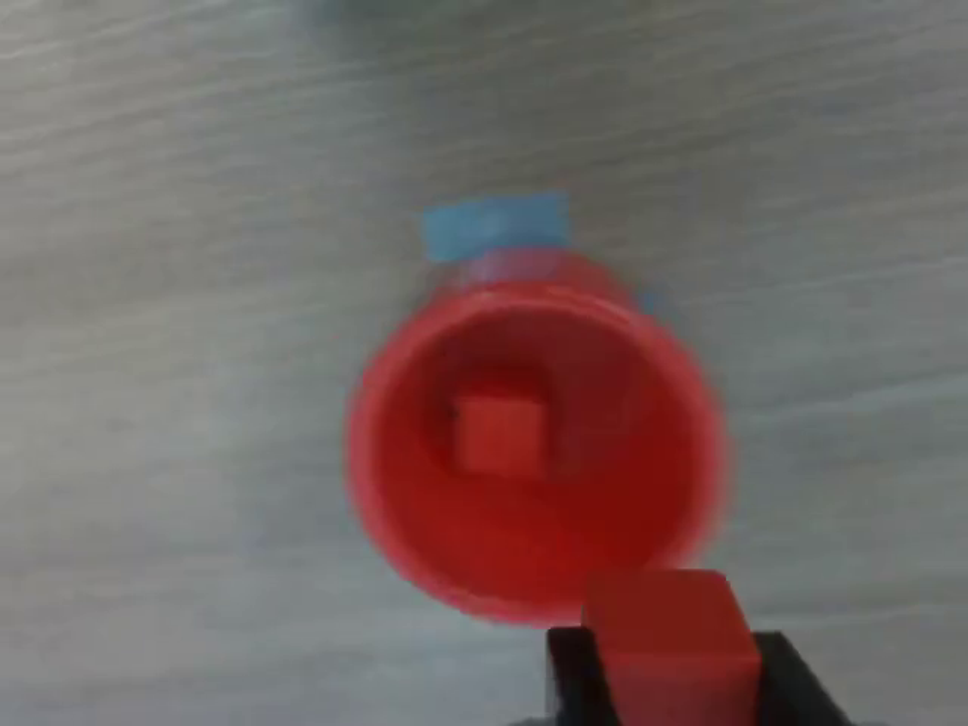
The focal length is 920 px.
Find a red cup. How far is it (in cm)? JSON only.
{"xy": [536, 431], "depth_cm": 27.5}
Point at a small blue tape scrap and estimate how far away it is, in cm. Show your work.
Pixel: (462, 230)
Edge pixels: (424, 236), (566, 215)
Size in pixels = sqrt((566 - 424)^2 + (236 - 215)^2) = 144 px
True size ≈ 4.4 cm
Depth = focal length * true size / size in pixels = 920 * 4.4 / 144 = 28.1 cm
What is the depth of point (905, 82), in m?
0.27
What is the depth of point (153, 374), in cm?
30.7
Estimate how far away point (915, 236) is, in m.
0.28
